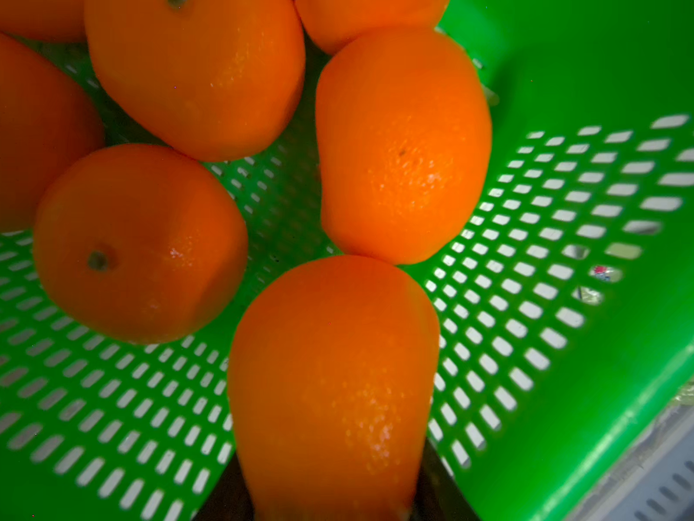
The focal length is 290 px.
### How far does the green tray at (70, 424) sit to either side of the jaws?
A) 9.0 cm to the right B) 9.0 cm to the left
B

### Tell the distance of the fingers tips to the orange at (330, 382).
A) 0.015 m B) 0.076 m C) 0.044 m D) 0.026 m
C

